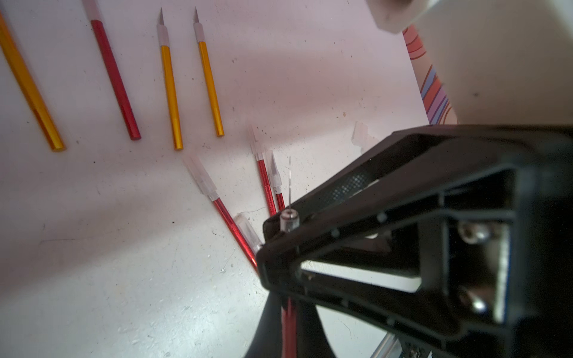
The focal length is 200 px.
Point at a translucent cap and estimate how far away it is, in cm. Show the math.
Pixel: (192, 160)
Endpoints: (187, 153), (215, 199)
Span in pixels = sqrt((215 - 187)^2 + (199 - 153)^2) = 54 px
Actual span: about 4.8 cm
Distance = focal length * actual span / span in pixels = 200 * 4.8 / 54 = 17.8 cm
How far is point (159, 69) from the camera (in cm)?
18.6
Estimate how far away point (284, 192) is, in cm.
24.0
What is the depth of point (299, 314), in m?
0.071
